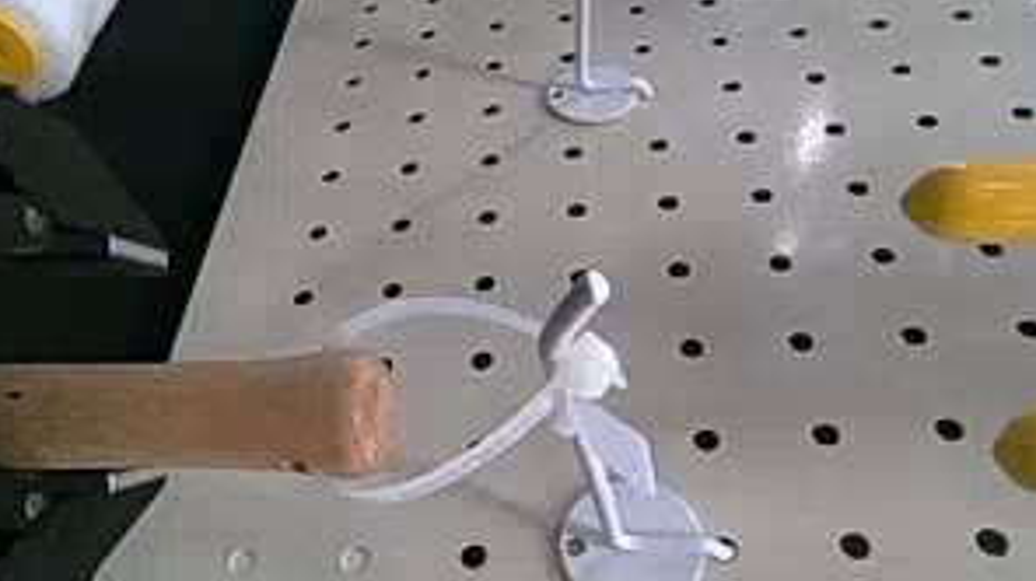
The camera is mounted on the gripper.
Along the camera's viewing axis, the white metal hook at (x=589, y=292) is 0.091 metres out.
